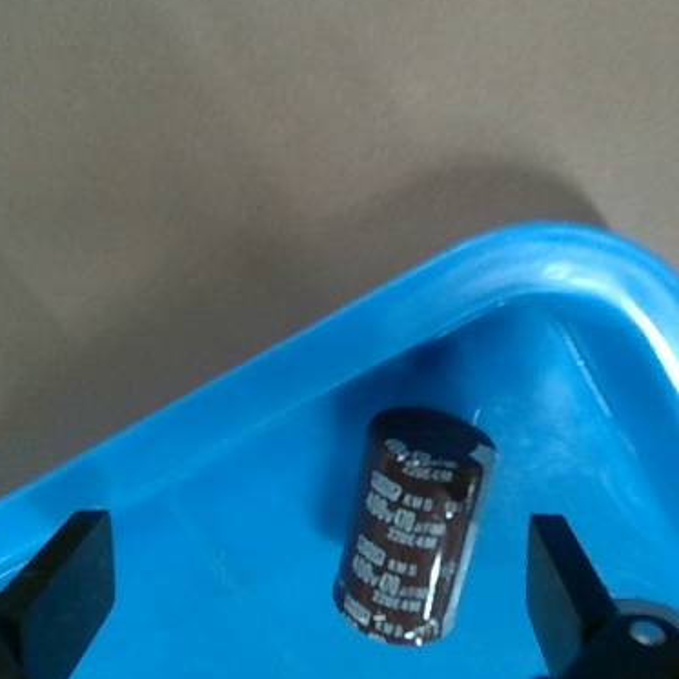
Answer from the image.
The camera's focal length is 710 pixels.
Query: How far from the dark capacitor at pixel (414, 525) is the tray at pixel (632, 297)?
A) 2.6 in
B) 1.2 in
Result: A
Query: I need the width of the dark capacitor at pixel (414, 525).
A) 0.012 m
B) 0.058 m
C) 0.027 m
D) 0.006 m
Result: C
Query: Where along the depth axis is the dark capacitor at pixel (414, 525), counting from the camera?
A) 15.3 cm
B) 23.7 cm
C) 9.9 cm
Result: A
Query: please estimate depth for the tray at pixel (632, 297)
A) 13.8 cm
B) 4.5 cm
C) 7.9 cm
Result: A
